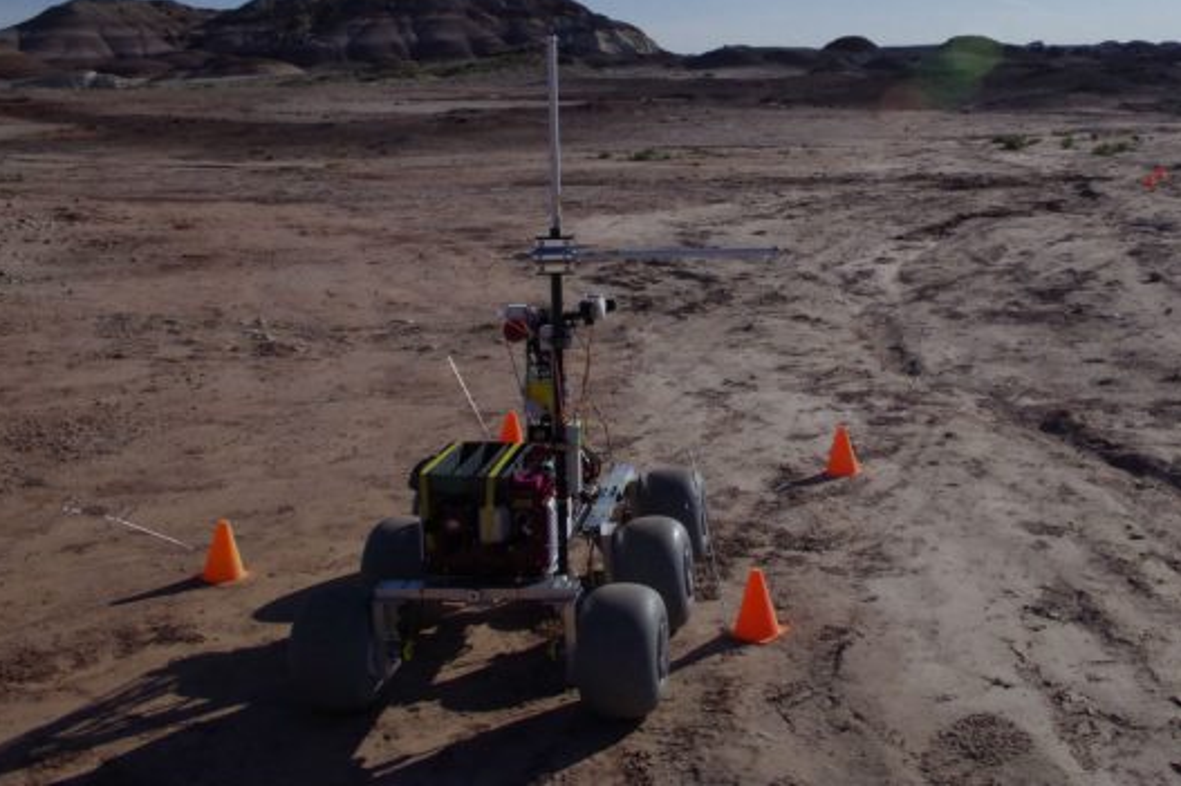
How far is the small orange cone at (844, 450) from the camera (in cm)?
893.8
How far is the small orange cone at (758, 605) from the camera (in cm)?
639.8
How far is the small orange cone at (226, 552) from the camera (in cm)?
709.8
